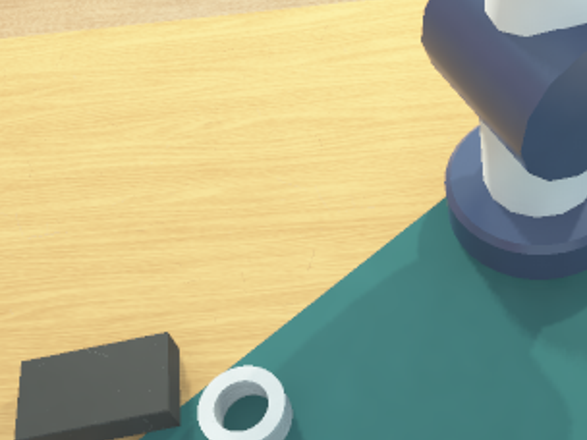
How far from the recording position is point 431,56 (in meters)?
0.495

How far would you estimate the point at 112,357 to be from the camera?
546 mm

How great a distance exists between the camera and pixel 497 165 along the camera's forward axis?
0.508 meters

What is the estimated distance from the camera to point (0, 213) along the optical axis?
0.673m

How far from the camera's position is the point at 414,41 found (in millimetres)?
691

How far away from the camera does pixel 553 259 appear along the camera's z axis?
0.514 metres
